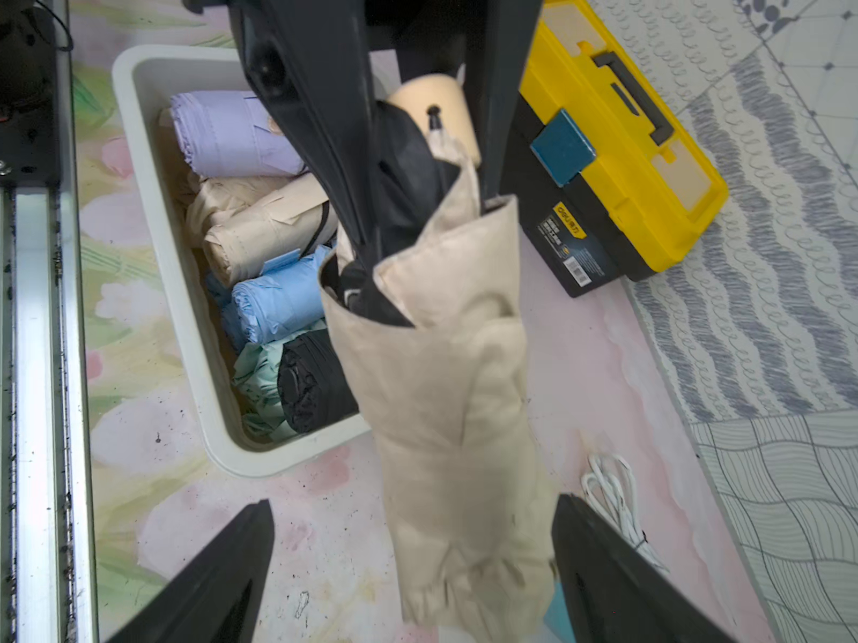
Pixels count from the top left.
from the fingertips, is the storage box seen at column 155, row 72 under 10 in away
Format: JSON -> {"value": false}
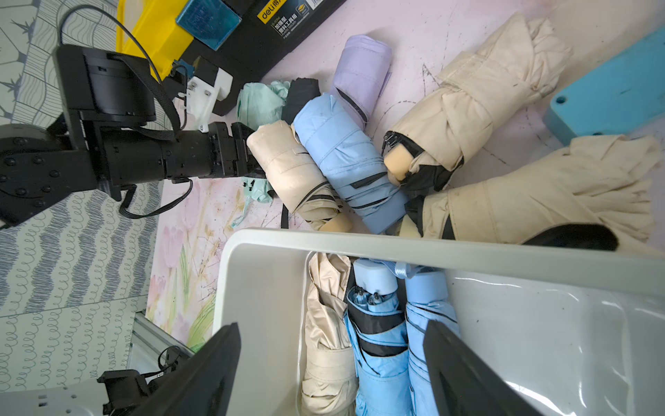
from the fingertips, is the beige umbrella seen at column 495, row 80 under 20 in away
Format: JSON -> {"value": true}
